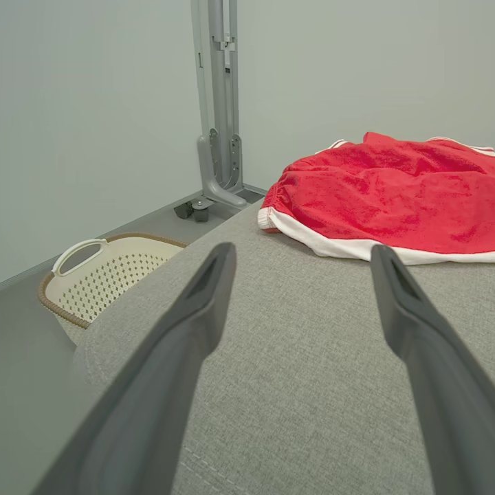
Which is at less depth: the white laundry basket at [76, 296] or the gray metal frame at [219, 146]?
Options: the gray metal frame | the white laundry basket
the white laundry basket
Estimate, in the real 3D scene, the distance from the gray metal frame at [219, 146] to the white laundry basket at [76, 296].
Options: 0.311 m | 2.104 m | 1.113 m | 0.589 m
0.589 m
